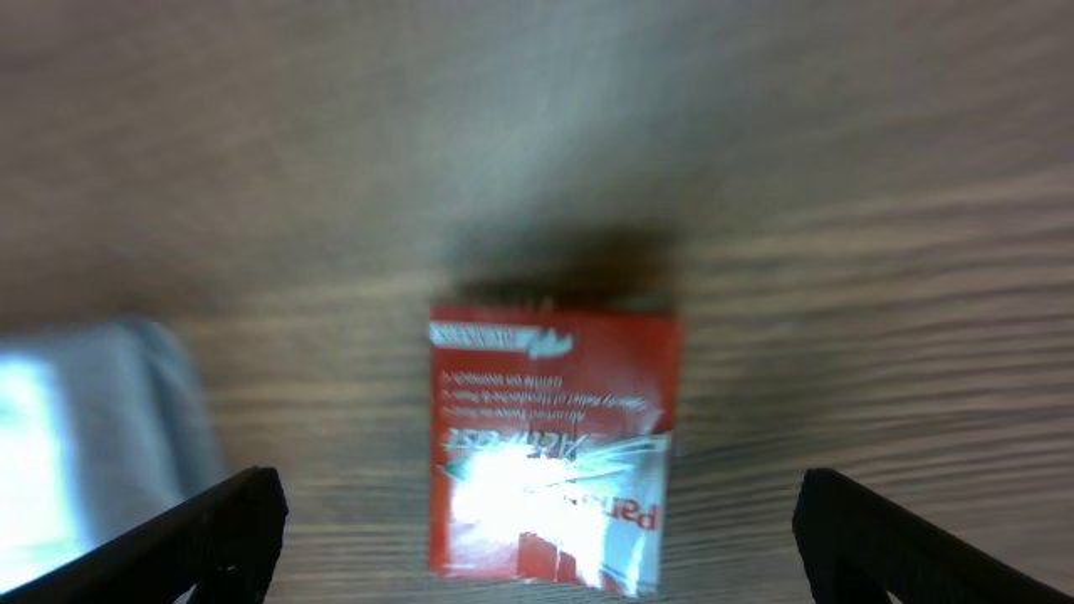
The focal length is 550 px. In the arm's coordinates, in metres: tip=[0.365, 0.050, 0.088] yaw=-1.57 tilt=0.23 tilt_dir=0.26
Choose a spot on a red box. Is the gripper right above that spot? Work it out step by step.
Red box: at (554, 378)
Spot straight below the gripper: (546, 381)
Error right in the picture ≈ 0.002 m
Error up in the picture ≈ 0.001 m
Picture right, in the arm's axes = (cos(yaw), sin(yaw)) = (cos(-1.57), sin(-1.57)) = (0.001, -1.000)
Picture up, in the arm's axes = (-sin(yaw), cos(yaw)) = (1.000, 0.001)
Move = error right · picture right + error up · picture up = 0.002 · (0.001, -1.000) + 0.001 · (1.000, 0.001) = (0.001, -0.002) m
New position = tip + move = (0.365, 0.050) + (0.001, -0.002) = (0.366, 0.048) m
Distance to move = √(0.001² + (-0.002)²) = 0.002 m
Lined up (within 0.02 m)? 0.002 < 0.02, so yes
